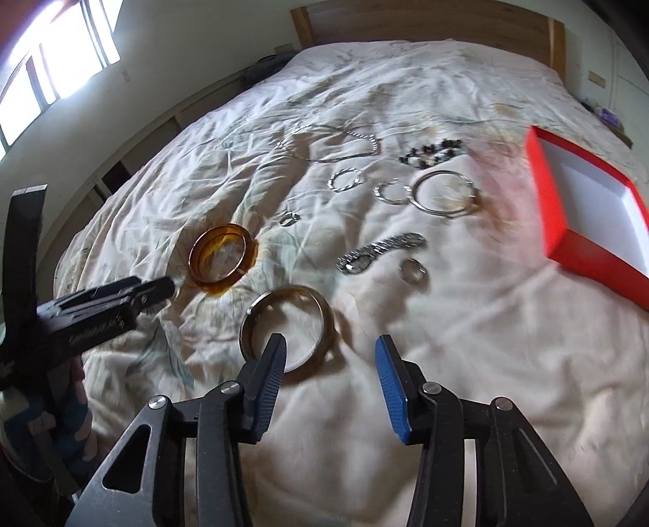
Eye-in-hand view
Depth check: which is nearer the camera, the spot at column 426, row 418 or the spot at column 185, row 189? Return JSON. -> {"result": "spot at column 426, row 418"}
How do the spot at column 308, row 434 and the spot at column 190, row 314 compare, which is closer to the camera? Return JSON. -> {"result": "spot at column 308, row 434"}
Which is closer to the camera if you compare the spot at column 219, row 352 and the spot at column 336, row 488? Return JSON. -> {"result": "spot at column 336, row 488"}
